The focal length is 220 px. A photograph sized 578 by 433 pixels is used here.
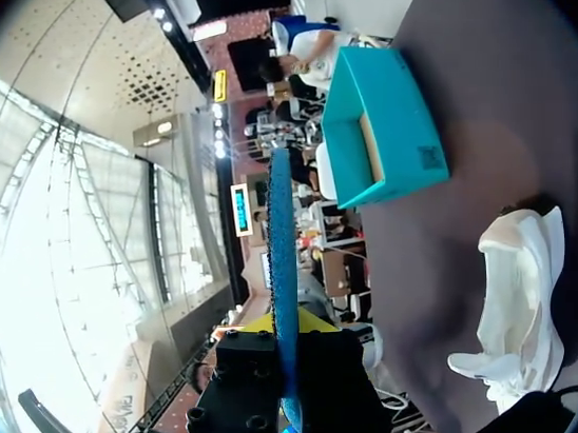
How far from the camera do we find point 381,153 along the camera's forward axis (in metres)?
0.32

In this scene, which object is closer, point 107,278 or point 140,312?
point 107,278

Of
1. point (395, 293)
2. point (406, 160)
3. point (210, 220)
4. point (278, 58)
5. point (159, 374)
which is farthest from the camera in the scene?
point (210, 220)

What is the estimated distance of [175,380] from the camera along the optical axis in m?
3.82

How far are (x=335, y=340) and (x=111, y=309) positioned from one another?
5.40 metres

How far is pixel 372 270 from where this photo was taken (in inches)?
33.09

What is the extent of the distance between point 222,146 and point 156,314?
536.5 cm

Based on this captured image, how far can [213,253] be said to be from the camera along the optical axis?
7149 millimetres

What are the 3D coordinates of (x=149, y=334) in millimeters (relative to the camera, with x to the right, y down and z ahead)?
(-3380, 2785, 4003)

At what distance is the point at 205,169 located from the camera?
6.75 meters

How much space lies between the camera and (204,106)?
603.0cm

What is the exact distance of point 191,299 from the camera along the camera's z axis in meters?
5.93

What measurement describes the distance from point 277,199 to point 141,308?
5908 millimetres

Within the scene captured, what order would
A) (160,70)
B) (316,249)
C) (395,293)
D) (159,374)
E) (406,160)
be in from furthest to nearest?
(160,70) → (159,374) → (316,249) → (395,293) → (406,160)

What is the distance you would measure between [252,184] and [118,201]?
14.090ft

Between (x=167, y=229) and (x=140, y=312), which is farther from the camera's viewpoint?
(x=167, y=229)

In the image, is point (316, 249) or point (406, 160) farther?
point (316, 249)

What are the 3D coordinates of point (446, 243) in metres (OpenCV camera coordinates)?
(0.308, 0.050, 0.353)

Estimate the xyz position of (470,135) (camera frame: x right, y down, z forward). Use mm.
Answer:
(278, -130, 239)

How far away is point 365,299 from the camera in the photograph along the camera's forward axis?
2589 millimetres

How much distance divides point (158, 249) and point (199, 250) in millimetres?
1532

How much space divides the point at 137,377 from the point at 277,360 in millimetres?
5417

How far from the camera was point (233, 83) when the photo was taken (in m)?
5.69
